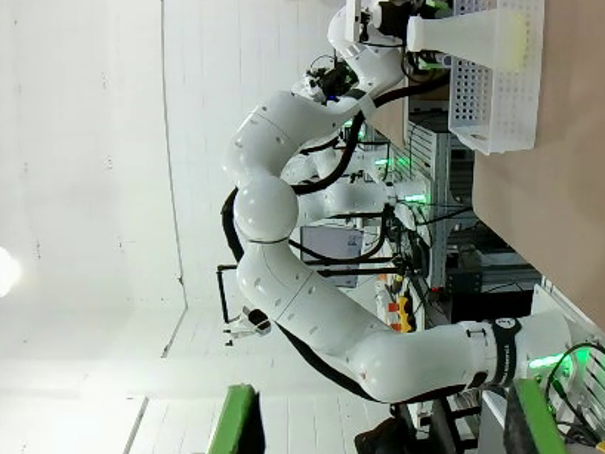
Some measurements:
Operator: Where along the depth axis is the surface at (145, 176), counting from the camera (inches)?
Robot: 201.2 in
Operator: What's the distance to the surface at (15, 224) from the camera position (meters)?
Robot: 5.220 m
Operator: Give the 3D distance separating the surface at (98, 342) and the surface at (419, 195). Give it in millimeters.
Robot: 3901 mm
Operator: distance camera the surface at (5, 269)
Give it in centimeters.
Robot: 379.9 cm
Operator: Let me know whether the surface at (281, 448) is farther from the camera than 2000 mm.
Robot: yes
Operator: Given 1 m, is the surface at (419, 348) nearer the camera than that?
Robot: yes
